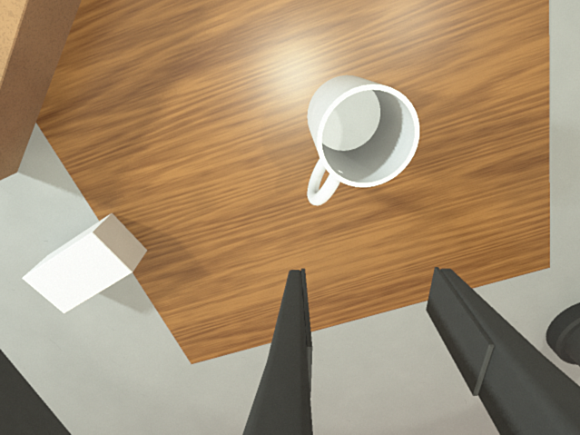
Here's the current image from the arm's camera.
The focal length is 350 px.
> Estimate the distance between the camera and the box at column 87, row 264. Tell me briefly.
Its depth is about 13.0 inches.
> Please report the distance between the lens and point column 211, row 400. Tell me briefly.
The camera is 18.9 inches from point column 211, row 400.
> dist point column 228, row 189 to the box at column 87, row 264? Tell me briefly.
I'd say 5.9 inches.
> Tell me which of point column 163, row 172 and point column 36, row 409 is more distant from the lens. Tell me briefly.
Point column 36, row 409 is further.
> Not the pixel distance, the real one: how far is the mug at column 359, row 134 from point column 36, row 409? Tell me briefly.
Approximately 85.1 inches.
> Work out how far point column 163, row 172 is from point column 211, row 400. Tell me briefly.
Estimated: 13.0 inches.
> From the camera's point of view, is the mug at column 359, row 134 more than 7 inches away?
Yes
> Depth estimate for point column 457, row 142, please. Tell me briefly.
Close to 13.0 inches.
